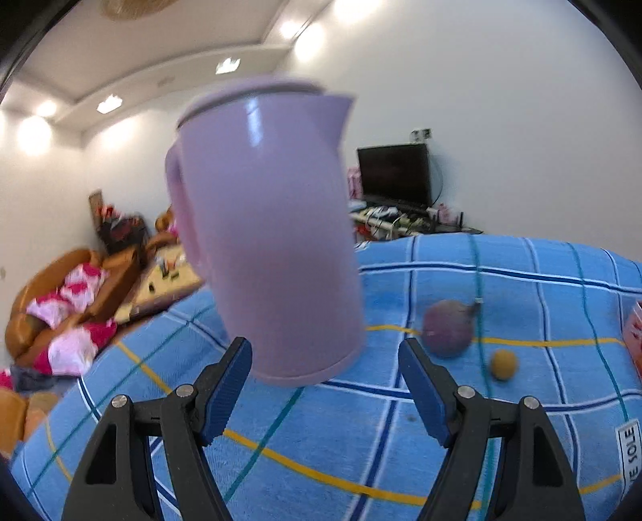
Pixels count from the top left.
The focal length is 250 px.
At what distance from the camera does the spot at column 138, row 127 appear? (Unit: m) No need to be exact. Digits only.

2.66

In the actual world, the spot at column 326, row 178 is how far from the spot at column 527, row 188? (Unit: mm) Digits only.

1390

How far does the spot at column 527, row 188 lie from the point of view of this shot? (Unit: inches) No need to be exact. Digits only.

36

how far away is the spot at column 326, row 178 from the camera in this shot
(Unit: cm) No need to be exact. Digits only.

15

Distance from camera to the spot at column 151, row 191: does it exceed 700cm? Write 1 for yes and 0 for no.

0

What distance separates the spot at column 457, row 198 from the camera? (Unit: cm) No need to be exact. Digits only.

140

